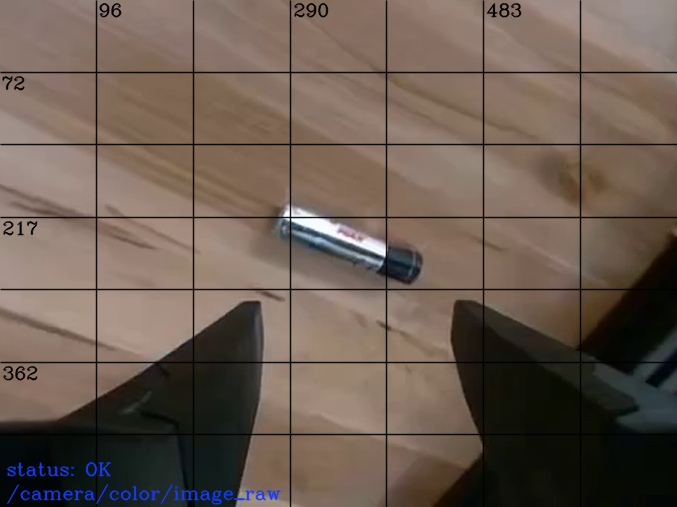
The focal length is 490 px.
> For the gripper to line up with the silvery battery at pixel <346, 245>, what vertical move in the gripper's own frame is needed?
0.7 cm up.
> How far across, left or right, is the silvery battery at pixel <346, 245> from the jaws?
0.3 cm left.
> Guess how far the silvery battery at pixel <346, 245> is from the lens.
13.5 cm.
